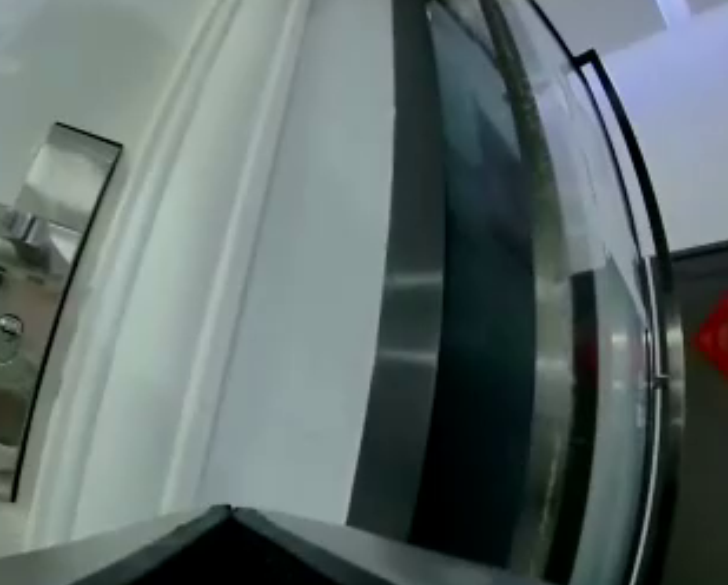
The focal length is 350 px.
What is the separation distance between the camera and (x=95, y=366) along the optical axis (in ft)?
0.65

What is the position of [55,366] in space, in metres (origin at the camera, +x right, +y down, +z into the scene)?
(-0.220, 0.050, 0.189)

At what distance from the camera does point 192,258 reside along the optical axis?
0.25m

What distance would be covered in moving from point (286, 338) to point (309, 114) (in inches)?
9.93

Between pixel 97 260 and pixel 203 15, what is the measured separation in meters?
0.34

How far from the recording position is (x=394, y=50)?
575 millimetres

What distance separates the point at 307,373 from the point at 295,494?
10.9 centimetres

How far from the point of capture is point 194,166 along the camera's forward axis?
277mm

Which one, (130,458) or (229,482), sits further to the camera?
(229,482)

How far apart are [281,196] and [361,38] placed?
0.36 meters

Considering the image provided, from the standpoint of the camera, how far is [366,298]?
0.39 m

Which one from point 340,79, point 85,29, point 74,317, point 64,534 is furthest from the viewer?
point 340,79

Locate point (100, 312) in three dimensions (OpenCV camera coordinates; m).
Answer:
(-0.187, 0.010, 0.209)

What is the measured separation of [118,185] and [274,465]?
0.28 meters

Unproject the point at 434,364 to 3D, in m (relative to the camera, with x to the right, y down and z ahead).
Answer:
(0.067, 0.065, 0.340)

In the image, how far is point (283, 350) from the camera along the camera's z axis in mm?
299

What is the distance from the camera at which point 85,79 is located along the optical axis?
255 millimetres

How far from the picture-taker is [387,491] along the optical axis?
308 millimetres

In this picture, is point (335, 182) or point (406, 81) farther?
point (406, 81)

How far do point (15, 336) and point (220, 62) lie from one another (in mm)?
329

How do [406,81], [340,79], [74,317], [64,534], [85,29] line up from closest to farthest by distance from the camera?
[64,534] → [74,317] → [85,29] → [340,79] → [406,81]

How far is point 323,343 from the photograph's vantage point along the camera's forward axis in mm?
334
